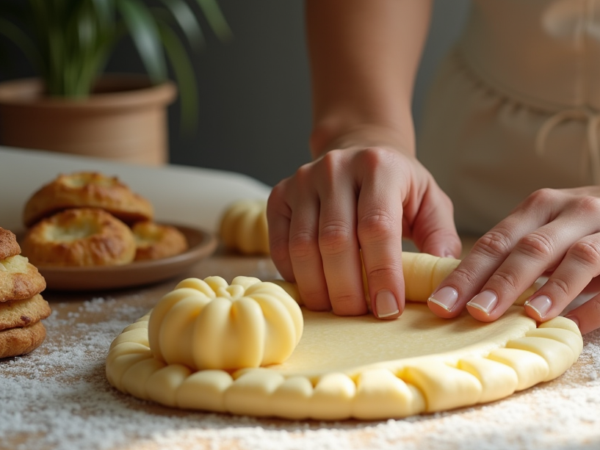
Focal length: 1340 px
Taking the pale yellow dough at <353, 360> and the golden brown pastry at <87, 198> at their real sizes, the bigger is the pale yellow dough.
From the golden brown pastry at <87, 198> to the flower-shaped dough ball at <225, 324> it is 10.3 in.
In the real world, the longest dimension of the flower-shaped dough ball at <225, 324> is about 3.2 in.
